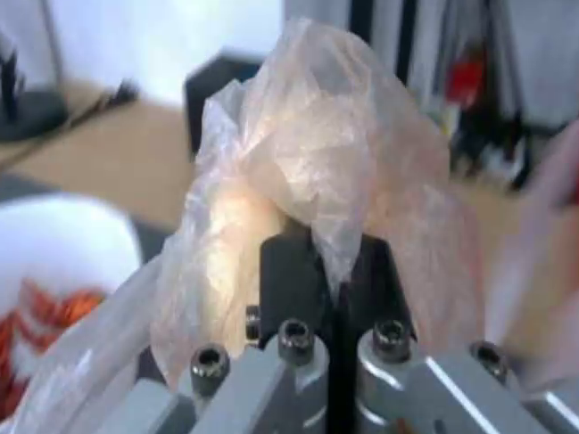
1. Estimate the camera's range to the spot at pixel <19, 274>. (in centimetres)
Approximately 44 cm.
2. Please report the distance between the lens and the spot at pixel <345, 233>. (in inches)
Approximately 5 in.
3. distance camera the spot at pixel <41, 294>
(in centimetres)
Approximately 45 cm.
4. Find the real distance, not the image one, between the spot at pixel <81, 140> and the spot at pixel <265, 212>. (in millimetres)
Approximately 717 mm.
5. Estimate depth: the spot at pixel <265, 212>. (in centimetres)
Approximately 14 cm.
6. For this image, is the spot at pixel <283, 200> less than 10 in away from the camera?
Yep.
